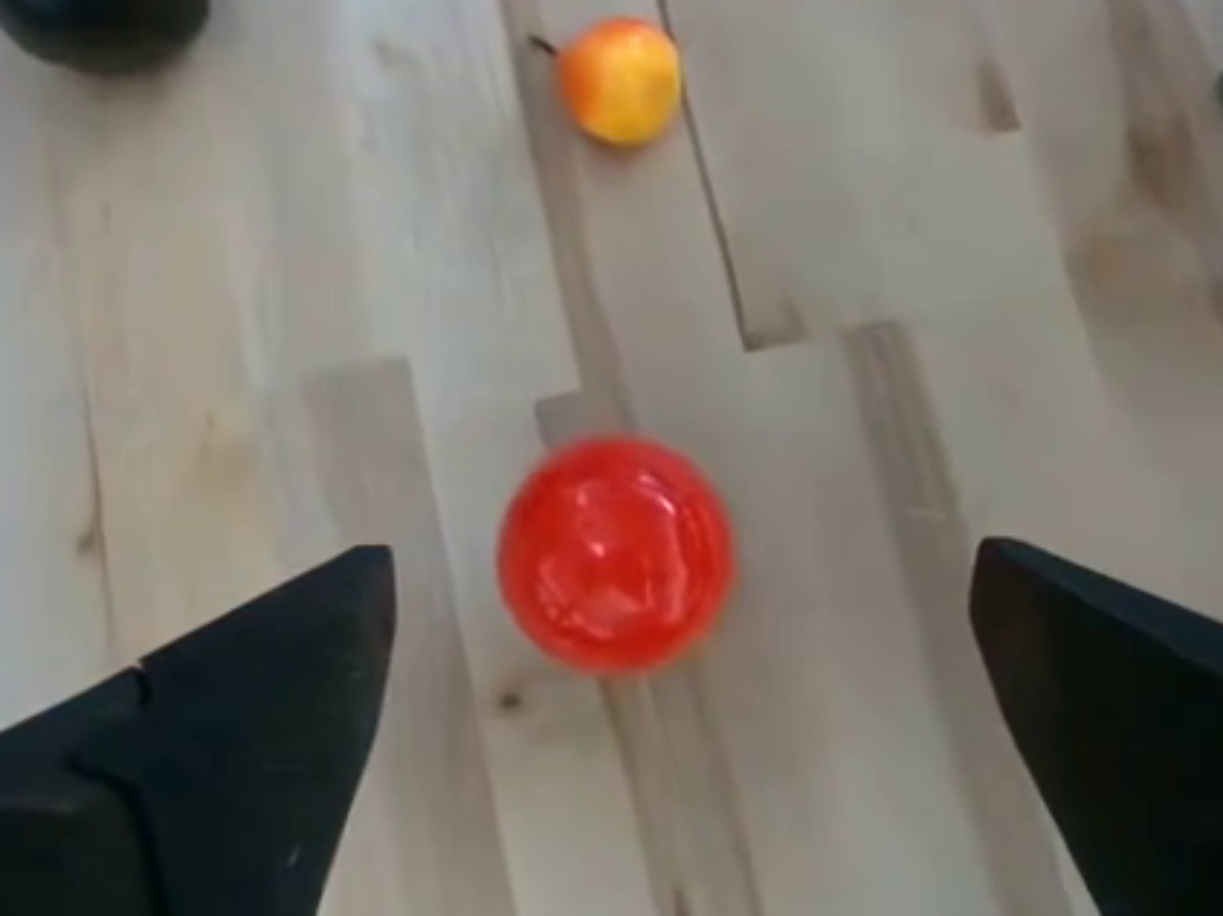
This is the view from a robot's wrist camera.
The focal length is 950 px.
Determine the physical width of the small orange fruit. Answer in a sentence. The real-world width of the small orange fruit is close to 3.2 centimeters.
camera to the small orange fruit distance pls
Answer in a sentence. The camera depth at the small orange fruit is 23.6 centimeters.
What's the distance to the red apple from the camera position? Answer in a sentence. Measured from the camera, the red apple is 20.6 centimeters away.
